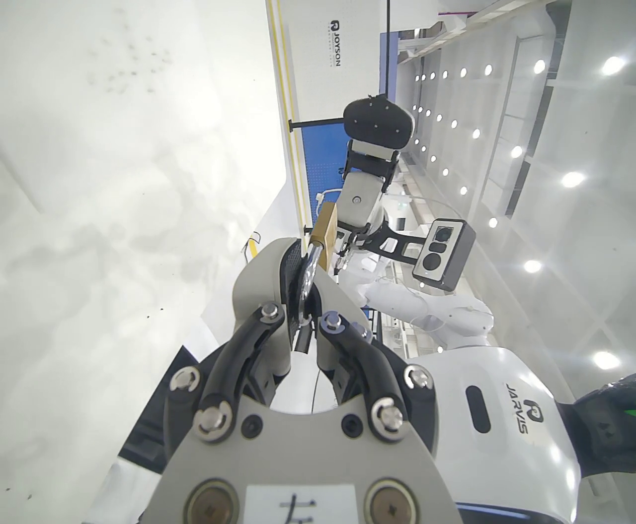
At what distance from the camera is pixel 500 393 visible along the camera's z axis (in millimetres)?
353

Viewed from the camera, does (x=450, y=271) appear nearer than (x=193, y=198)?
Yes

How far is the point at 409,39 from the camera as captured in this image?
22.997 ft

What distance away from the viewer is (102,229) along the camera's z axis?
20.7cm

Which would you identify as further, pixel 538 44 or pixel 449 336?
pixel 538 44

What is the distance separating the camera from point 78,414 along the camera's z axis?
190 millimetres

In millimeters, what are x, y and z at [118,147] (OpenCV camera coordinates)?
(-178, -110, 212)

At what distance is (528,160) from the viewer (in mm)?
5404

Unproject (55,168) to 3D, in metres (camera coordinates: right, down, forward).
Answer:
(-0.189, -0.072, 0.164)

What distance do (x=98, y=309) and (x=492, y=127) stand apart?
345.92 inches

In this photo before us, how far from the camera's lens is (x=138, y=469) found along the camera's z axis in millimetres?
639

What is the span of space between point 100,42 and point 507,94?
28.309 ft

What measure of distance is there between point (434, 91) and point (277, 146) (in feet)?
34.951

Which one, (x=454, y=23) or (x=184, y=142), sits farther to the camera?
(x=454, y=23)

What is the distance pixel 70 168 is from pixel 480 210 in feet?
28.804

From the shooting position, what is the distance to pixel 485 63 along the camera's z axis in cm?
602.0

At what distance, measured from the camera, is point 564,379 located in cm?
467.0

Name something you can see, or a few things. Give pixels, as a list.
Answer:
- silver shackle (308,277)
